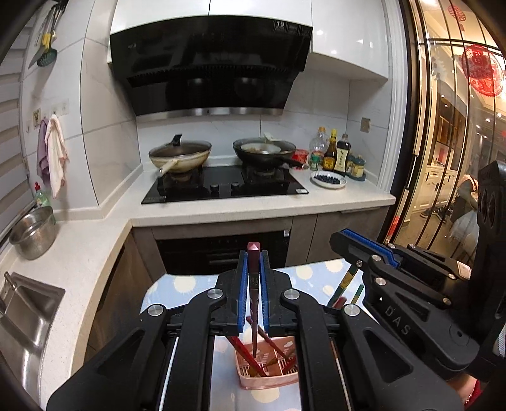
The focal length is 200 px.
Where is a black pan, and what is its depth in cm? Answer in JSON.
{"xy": [264, 160], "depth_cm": 89.2}
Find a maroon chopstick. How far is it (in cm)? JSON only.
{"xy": [269, 341], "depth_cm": 24.0}
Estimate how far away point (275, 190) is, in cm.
90.3
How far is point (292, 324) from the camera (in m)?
0.065
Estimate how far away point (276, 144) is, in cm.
93.2
